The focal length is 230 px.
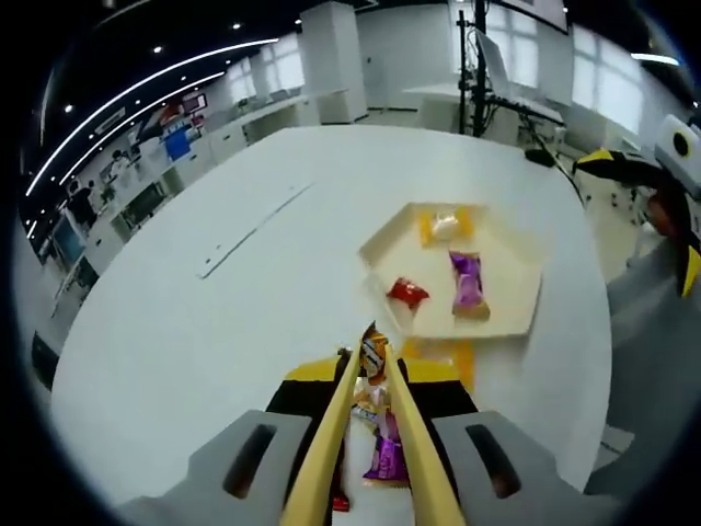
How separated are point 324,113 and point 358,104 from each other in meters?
0.661

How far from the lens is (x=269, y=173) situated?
557 millimetres

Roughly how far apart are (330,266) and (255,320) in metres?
0.117

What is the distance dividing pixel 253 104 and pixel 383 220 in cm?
510.6

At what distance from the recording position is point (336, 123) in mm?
3782

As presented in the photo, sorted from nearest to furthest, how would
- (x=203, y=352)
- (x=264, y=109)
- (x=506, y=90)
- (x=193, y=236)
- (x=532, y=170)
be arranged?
1. (x=203, y=352)
2. (x=193, y=236)
3. (x=532, y=170)
4. (x=506, y=90)
5. (x=264, y=109)

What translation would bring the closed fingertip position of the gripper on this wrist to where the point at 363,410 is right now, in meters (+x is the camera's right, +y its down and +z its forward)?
(-0.001, 0.075, 0.040)

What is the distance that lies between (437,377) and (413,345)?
0.110 metres

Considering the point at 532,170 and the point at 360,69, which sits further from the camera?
the point at 360,69

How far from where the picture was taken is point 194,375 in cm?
19.7

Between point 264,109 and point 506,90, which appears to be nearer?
point 506,90

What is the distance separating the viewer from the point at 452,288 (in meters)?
0.243

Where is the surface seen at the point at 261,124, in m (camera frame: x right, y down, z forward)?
(-1.520, -1.937, 2.649)

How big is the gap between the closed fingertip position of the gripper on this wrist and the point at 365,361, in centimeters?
0.8

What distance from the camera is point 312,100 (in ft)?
8.224

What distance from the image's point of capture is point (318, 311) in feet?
0.820

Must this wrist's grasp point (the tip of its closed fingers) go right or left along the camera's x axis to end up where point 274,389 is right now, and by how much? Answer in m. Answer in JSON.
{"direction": "left", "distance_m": 0.089}

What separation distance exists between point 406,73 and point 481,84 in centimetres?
384.9

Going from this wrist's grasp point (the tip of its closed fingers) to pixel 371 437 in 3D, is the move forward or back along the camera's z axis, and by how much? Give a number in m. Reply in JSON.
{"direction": "forward", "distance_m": 0.029}

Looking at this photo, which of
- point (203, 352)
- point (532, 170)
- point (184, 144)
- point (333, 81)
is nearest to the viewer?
point (203, 352)

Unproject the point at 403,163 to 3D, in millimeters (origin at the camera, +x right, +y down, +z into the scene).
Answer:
(81, -216, 486)

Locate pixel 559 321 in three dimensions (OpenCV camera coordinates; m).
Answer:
(0.221, 0.071, 0.192)

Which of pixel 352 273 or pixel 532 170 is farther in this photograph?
pixel 532 170

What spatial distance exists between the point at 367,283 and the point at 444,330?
105 mm

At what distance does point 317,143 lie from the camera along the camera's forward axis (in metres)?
0.687

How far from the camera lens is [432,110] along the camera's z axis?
1.850m

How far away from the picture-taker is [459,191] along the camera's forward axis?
1.265 ft
